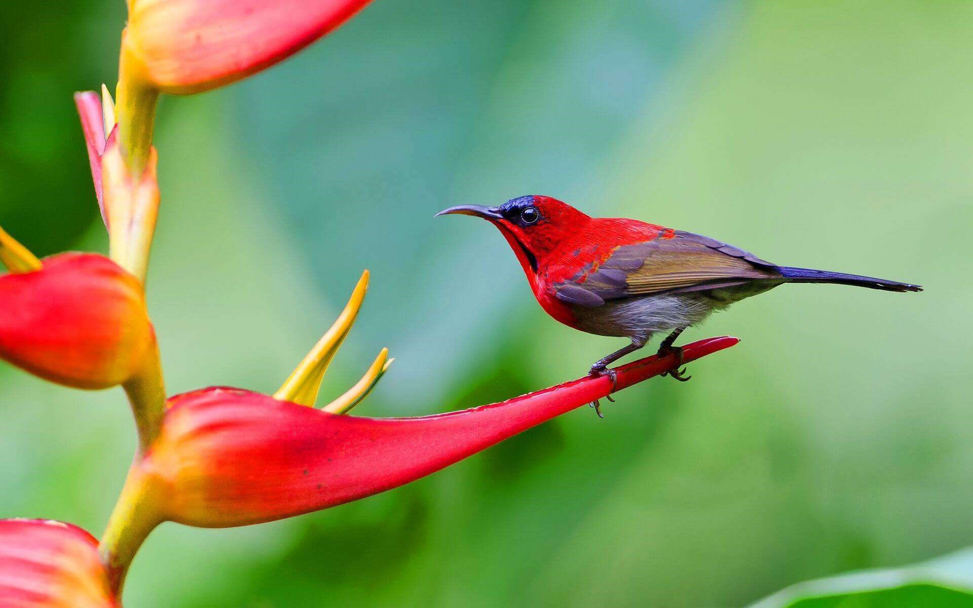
**Question:** What's the end-to-end length of the heliconia flower at (x=331, y=450)? A rough figure will do.
**Answer:** ~135 mm

**Question:** What depth would a depth sensor at the camera report for the heliconia flower at (x=331, y=450)? A rough figure will do.
**Answer:** ~296 mm

